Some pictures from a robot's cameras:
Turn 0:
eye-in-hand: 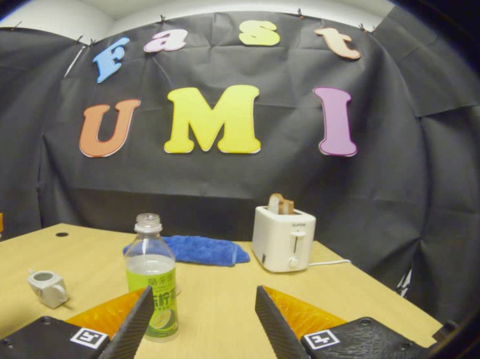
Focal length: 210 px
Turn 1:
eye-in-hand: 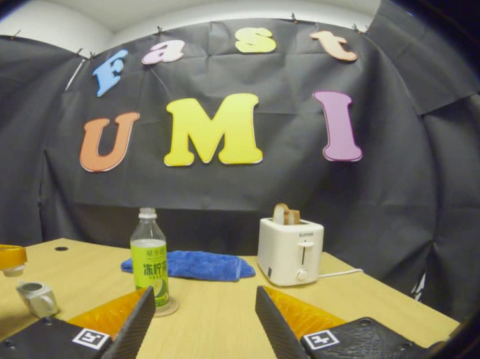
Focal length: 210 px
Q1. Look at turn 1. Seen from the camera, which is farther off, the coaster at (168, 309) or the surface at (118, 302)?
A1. The coaster at (168, 309).

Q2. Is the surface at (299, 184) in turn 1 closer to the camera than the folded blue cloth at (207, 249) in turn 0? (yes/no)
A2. No.

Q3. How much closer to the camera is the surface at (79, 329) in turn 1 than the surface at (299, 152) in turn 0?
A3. 63.8 cm.

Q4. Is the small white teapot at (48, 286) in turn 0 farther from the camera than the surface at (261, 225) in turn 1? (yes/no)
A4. No.

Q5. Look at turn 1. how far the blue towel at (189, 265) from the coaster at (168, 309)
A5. 20.8 cm.

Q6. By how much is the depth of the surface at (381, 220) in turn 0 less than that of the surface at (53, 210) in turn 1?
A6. 12.7 cm.

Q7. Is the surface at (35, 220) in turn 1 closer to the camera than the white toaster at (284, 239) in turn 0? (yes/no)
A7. No.

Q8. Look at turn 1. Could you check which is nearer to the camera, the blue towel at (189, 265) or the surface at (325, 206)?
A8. The blue towel at (189, 265).

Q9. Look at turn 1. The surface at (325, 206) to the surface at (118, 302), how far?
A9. 66.2 cm.

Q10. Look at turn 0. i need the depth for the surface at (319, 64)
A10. 72.6 cm.

